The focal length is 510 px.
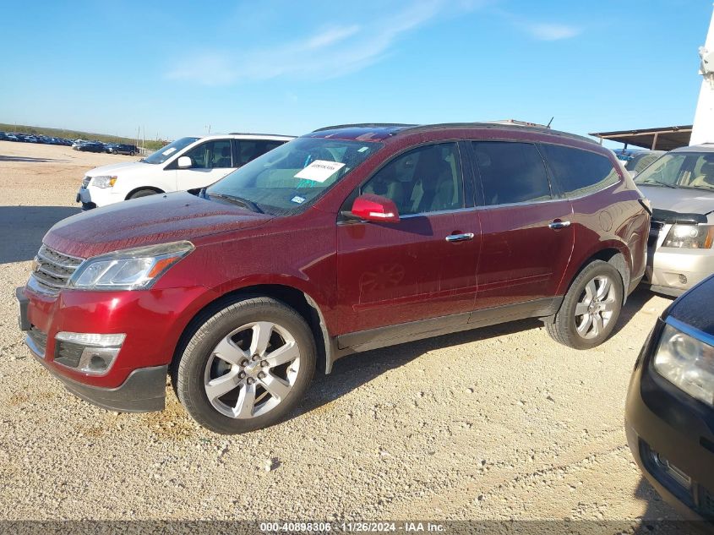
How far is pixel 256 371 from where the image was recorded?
291 cm

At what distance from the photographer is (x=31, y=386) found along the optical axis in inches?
130

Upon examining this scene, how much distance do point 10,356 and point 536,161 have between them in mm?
4249

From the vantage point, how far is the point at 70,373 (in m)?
2.67

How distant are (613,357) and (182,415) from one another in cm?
341

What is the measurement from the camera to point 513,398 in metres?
3.52

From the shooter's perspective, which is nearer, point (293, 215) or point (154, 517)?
point (154, 517)

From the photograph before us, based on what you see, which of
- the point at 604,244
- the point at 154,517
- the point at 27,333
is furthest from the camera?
the point at 604,244

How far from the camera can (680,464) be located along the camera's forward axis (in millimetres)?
2004

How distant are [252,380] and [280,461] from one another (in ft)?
1.53

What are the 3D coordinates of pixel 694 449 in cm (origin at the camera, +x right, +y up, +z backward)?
(128, -69, -193)

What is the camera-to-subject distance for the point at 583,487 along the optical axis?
2650 mm

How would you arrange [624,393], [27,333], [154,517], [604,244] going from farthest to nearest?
[604,244], [624,393], [27,333], [154,517]

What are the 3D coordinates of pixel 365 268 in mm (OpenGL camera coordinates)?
(52, -5, -3166)

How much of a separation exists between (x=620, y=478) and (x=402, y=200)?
2039 mm

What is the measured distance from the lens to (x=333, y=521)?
2.34 metres

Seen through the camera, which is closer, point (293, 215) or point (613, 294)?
point (293, 215)

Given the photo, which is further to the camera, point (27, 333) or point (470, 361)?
point (470, 361)

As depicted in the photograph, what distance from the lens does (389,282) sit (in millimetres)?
3271

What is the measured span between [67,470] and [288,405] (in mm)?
1175

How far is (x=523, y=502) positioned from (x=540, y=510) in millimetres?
85

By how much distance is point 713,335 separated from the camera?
205 cm

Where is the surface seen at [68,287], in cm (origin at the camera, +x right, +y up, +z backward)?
(-150, -11, -265)
